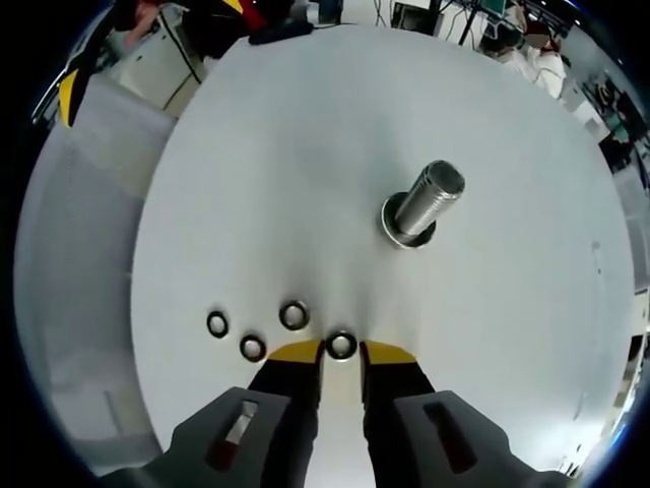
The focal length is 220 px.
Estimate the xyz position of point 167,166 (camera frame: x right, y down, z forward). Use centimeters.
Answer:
(-16.9, -8.5, 16.0)

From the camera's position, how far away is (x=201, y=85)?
195 millimetres

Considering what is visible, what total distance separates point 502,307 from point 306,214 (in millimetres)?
164

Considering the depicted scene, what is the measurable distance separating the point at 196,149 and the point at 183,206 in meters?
0.062

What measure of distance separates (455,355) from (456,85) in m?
0.303

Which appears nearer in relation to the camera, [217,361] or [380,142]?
[217,361]

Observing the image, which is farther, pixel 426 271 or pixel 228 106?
pixel 228 106

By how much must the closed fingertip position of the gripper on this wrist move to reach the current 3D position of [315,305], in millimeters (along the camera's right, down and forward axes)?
(-14, -27, 4)

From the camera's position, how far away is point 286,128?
0.533 ft

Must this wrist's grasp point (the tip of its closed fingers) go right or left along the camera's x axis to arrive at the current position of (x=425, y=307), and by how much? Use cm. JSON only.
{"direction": "right", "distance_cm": 5.6}

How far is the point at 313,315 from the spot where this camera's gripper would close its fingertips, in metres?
0.026

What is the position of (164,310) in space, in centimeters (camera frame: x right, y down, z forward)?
(-13.4, 4.9, 12.8)

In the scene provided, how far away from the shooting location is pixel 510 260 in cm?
13.2

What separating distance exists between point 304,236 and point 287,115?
0.390 feet

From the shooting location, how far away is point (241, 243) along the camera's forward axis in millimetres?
139

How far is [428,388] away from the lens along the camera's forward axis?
0.064 meters

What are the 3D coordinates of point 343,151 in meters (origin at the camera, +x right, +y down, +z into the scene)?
(0.009, -0.075, 0.155)

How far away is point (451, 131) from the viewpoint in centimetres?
16.2

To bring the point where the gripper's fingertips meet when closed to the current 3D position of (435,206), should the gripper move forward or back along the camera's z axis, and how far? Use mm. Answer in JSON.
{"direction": "back", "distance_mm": 40}

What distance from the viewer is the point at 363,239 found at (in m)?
0.138

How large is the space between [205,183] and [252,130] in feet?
0.207

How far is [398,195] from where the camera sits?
0.127 metres

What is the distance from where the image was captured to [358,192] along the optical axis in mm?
146

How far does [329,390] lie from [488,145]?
257 mm
